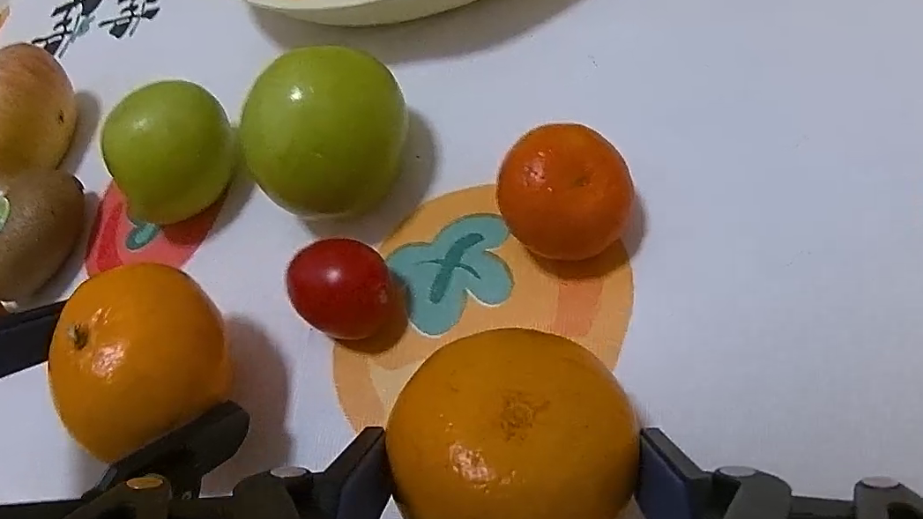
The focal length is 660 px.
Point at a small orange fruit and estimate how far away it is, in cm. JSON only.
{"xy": [509, 437], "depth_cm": 11.7}
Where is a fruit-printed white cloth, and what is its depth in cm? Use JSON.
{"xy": [896, 95], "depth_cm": 19.6}
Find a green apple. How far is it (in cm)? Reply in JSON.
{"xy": [323, 127], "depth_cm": 18.3}
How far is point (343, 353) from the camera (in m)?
0.20
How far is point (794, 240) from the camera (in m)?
0.18
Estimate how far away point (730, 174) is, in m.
0.20
